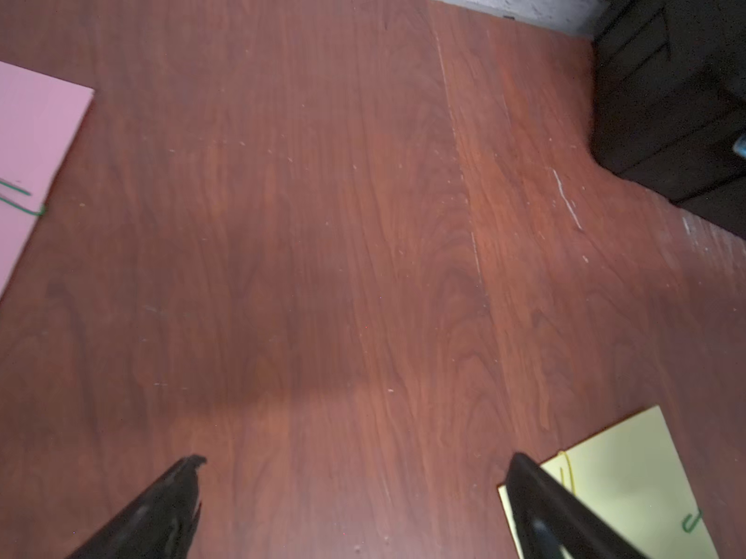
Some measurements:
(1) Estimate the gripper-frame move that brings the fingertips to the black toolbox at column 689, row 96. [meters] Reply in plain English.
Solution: Looks like 0.230 metres to the right, 0.101 metres up and 0.186 metres forward.
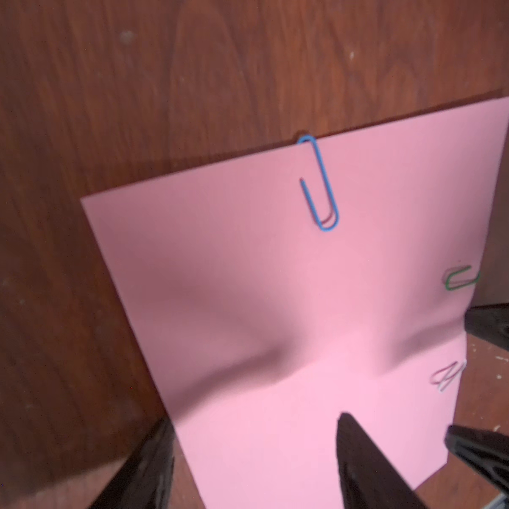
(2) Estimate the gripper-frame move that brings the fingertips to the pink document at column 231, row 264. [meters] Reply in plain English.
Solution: Looks like 0.008 metres to the left, 0.048 metres up and 0.015 metres forward.
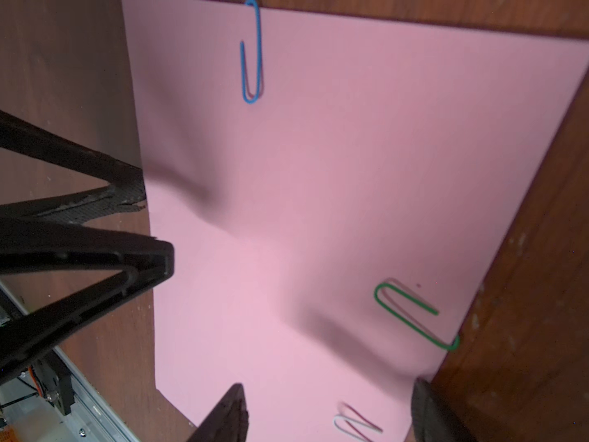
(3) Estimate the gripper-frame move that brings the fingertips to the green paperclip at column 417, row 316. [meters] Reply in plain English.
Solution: Looks like 0.027 metres to the right, 0.028 metres up and 0.007 metres forward.
